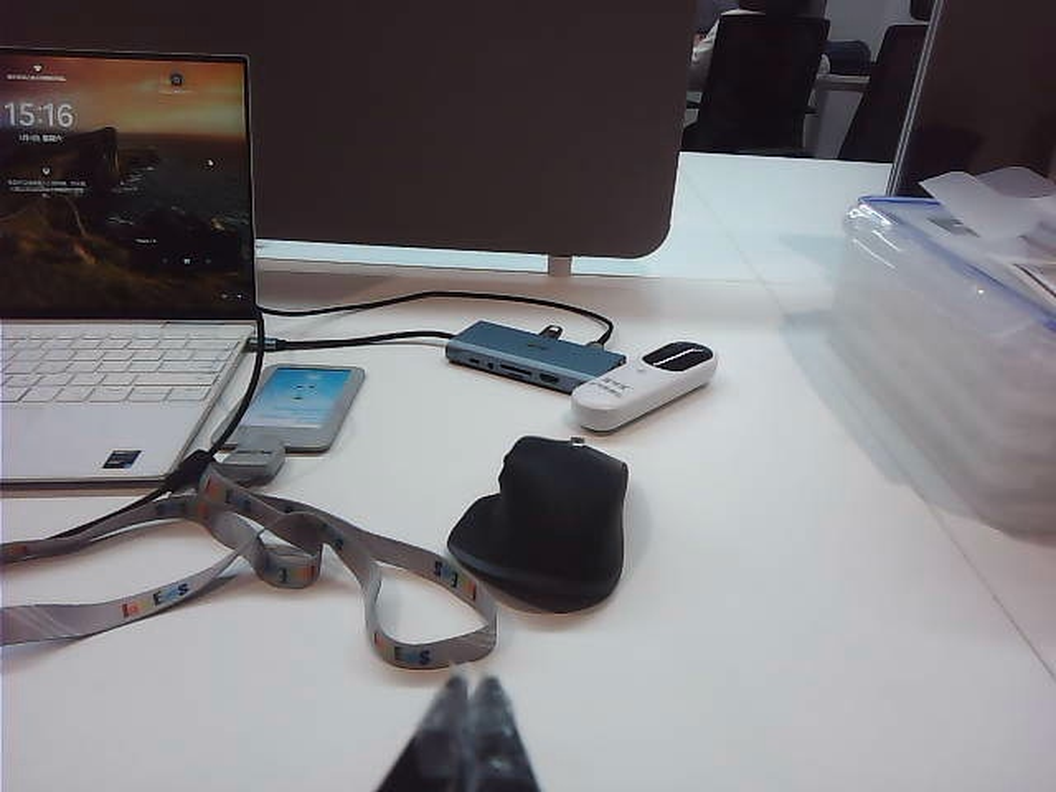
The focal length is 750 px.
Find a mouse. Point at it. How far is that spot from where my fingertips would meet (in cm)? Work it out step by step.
Where the fingertips would meet: pixel (467, 685), depth ≈ 9.6 cm
Mouse: pixel (545, 520), depth ≈ 33.3 cm
Ahead = object depth - fingertip depth = 33.3 - 9.6 = 23.7 cm
Right of the fingertips ≈ 1.2 cm
Down from the fingertips ≈ 1.9 cm
Distance = sqrt(ahead^2 + right^2 + down^2) = sqrt(23.7^2 + 1.2^2 + 1.9^2) = 23.8 cm
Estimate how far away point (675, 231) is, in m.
0.901
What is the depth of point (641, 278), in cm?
74.4
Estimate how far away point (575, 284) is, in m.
0.719
